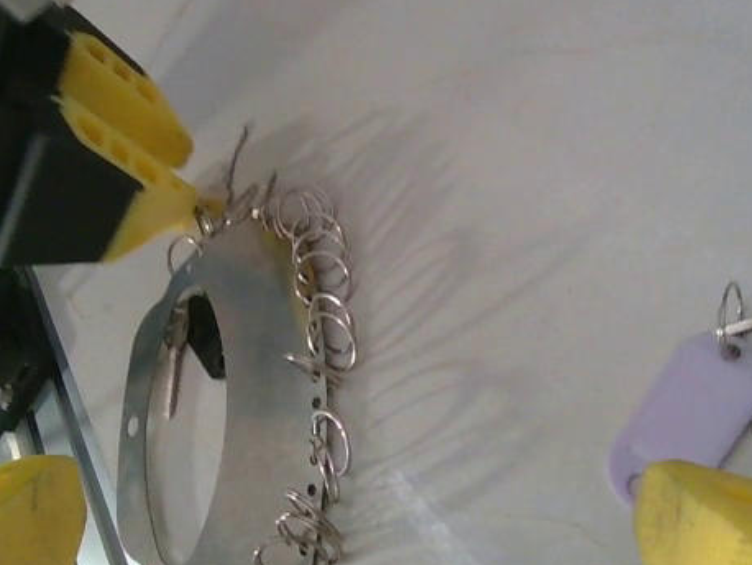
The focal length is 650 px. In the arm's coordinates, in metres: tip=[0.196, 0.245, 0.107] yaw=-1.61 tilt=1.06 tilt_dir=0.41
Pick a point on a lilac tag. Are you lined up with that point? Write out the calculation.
Lilac tag: pixel (690, 408)
Where the gripper would land if lowered straight down: (590, 518)
Error right in the picture ≈ 0.028 m
Error up in the picture ≈ 0.024 m
Picture right, in the arm's axes = (cos(yaw), sin(yaw)) = (cos(-1.61), sin(-1.61)) = (-0.039, -0.999)
Picture up, in the arm's axes = (-sin(yaw), cos(yaw)) = (0.999, -0.039)
Move = error right × picture right + error up × picture up = 0.028 × (-0.039, -0.999) + 0.024 × (0.999, -0.039) = (0.023, -0.029) m
Goal = tip + move = (0.196, 0.245) + (0.023, -0.029) = (0.219, 0.216) m
Length of the move = √(0.023² + (-0.029)²) = 0.037 m
Lined up (within 0.02 m)? 0.037 ≥ 0.02, so no
